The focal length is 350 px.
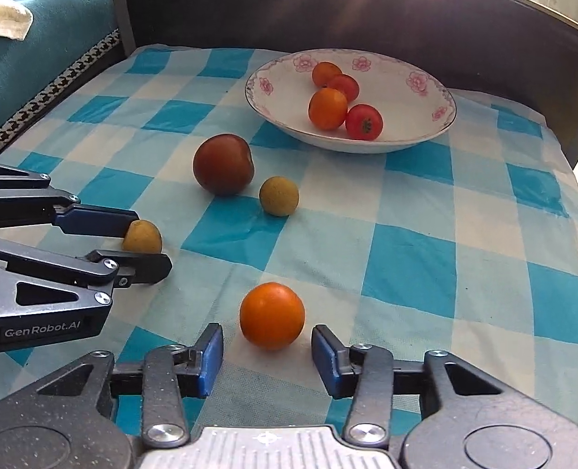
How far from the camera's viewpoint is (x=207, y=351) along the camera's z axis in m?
0.102

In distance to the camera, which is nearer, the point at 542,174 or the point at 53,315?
the point at 53,315

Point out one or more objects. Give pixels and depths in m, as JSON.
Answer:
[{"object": "orange fruit", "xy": [272, 315], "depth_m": 0.131}, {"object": "teal cushion", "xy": [3, 75], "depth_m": 0.248}]

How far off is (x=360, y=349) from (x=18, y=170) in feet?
0.658

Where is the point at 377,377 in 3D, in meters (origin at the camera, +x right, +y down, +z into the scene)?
(0.022, 0.035, 0.079)

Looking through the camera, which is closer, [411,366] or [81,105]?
[411,366]

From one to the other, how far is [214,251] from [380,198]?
0.117 metres

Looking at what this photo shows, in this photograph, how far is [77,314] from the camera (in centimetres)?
11.2

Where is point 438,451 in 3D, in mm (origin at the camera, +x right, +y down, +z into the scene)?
(27, 37, 48)

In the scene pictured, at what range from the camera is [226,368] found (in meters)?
0.157

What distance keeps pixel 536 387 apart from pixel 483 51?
32.4cm

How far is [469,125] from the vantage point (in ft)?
0.962

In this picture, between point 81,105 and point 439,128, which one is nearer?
point 439,128

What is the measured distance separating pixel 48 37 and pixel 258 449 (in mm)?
460

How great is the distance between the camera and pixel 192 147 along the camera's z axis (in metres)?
0.273

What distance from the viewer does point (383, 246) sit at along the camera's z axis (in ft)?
0.673

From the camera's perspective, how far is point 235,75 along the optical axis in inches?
14.04

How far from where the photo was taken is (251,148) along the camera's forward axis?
0.890ft
